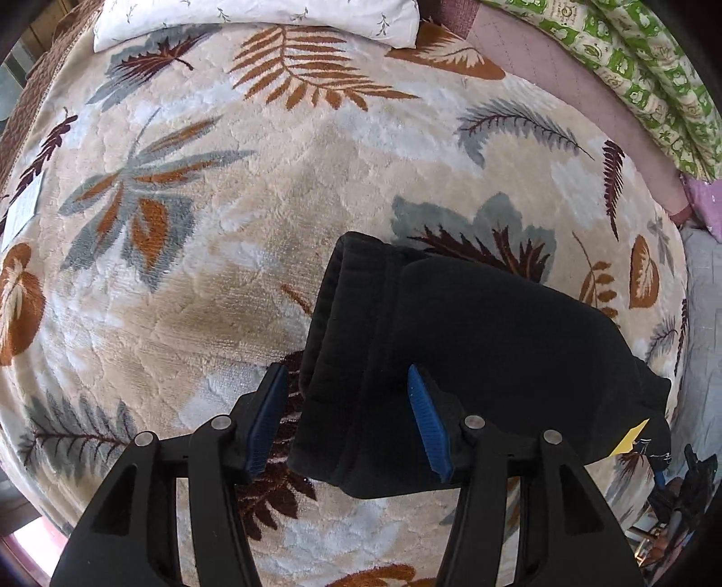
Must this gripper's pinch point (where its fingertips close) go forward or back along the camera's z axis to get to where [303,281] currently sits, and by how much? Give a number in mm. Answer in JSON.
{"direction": "forward", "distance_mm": 20}

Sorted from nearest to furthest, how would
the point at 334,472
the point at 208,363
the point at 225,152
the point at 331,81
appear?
the point at 334,472 → the point at 208,363 → the point at 225,152 → the point at 331,81

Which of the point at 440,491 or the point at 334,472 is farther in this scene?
the point at 440,491

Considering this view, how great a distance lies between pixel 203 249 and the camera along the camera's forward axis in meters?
0.141

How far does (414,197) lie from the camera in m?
0.173

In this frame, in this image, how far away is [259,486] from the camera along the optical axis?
12.6 centimetres

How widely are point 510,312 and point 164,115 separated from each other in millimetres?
284

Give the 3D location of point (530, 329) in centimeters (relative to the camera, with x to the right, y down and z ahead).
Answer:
(10.2, 1.9, 12.9)

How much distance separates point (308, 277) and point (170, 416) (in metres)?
0.115

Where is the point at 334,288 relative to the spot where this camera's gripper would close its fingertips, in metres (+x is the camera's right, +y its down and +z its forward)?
(-0.006, -0.038, 0.005)

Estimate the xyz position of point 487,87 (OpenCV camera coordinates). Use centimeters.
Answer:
(15.4, -22.8, 21.2)

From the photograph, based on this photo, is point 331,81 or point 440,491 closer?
point 440,491

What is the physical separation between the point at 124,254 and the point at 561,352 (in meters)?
0.278

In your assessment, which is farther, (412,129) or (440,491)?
(412,129)

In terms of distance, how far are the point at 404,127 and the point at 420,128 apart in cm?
1.4

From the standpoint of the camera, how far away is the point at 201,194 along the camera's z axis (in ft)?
0.485

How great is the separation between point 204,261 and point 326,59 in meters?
0.206

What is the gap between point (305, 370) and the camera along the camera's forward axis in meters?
0.130

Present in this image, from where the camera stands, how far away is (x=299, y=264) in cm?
15.1

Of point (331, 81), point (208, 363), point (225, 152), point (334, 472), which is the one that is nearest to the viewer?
point (334, 472)

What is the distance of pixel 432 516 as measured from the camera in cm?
14.1

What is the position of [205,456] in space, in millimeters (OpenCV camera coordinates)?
(-38, 43, 58)

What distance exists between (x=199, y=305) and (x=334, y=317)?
7.5 cm

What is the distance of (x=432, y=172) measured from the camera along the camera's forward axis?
0.585ft

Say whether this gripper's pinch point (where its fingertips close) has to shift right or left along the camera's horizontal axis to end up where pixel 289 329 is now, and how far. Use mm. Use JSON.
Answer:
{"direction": "left", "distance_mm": 30}

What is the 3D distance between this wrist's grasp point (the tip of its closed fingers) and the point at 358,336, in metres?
0.020

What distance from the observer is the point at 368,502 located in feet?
0.448
